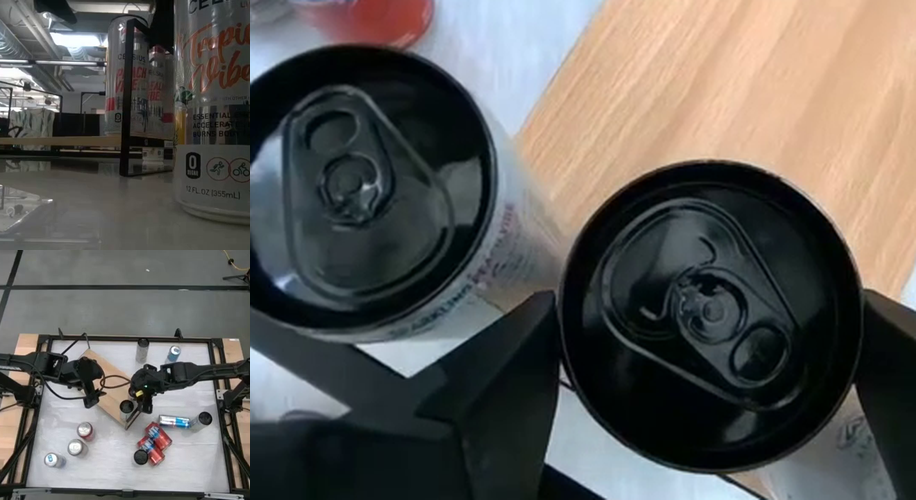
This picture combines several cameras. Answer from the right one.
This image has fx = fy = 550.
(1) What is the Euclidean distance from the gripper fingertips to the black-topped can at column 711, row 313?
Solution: 1.5 cm
